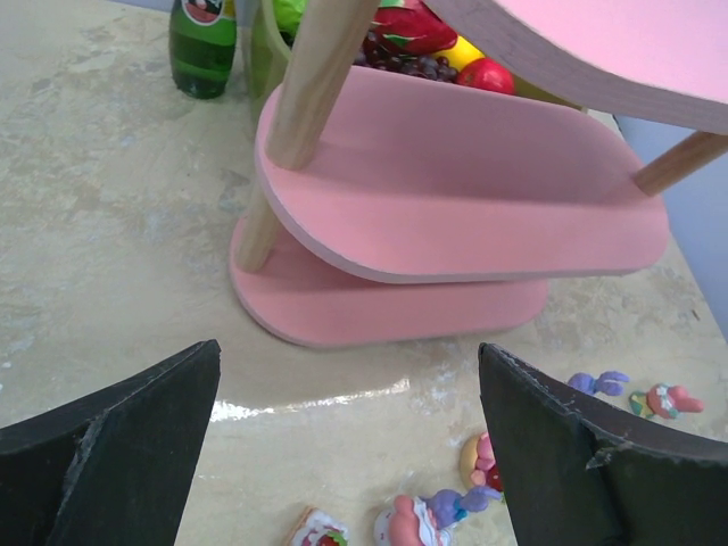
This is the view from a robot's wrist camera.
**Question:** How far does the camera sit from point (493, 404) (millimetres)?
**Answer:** About 129 millimetres

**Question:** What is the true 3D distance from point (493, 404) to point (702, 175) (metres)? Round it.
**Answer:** About 0.89 metres

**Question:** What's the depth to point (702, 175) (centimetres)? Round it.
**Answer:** About 79 centimetres

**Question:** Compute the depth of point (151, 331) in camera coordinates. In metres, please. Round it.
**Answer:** About 0.39 metres

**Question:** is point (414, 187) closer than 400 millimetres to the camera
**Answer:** Yes

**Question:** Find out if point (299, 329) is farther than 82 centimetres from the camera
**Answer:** No

